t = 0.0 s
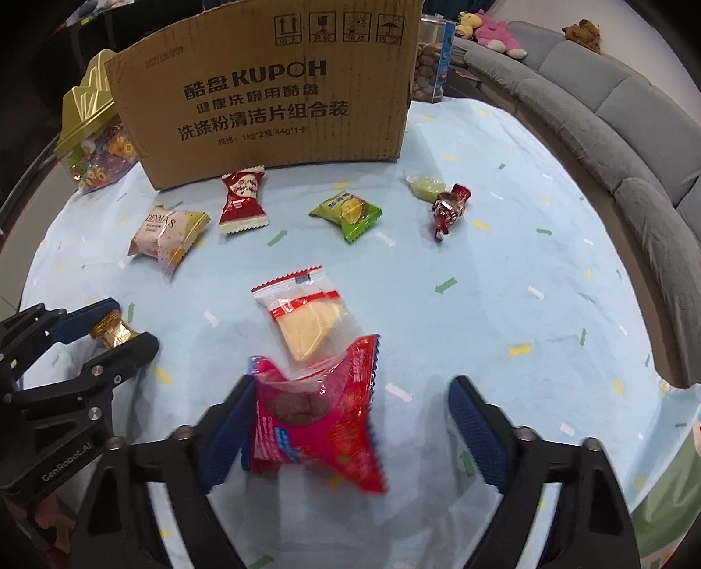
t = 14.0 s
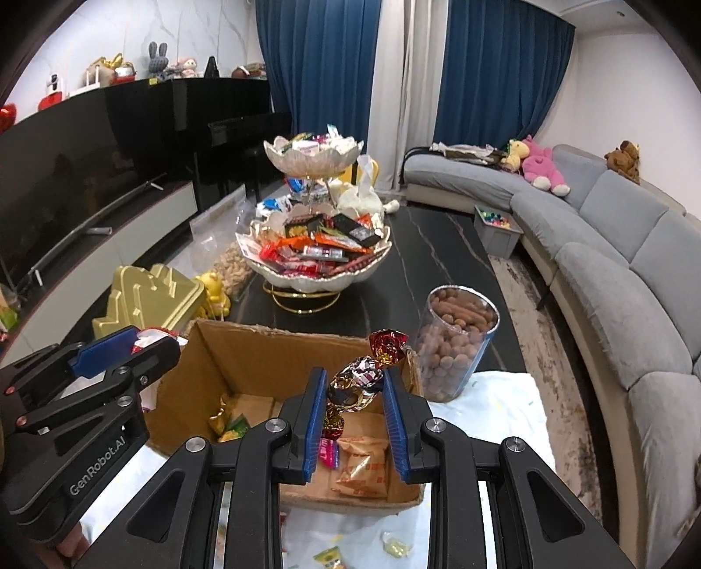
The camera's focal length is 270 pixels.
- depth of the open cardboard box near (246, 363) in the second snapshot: 28.9 cm
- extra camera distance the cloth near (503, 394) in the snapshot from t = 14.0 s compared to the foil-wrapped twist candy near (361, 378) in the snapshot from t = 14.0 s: 24.9 cm
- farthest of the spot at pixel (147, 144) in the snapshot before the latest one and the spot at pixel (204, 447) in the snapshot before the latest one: The spot at pixel (147, 144) in the snapshot before the latest one
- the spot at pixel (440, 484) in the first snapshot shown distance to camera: 10.3 cm
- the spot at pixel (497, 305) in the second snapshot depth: 54.4 cm
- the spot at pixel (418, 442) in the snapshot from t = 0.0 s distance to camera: 11.3 cm
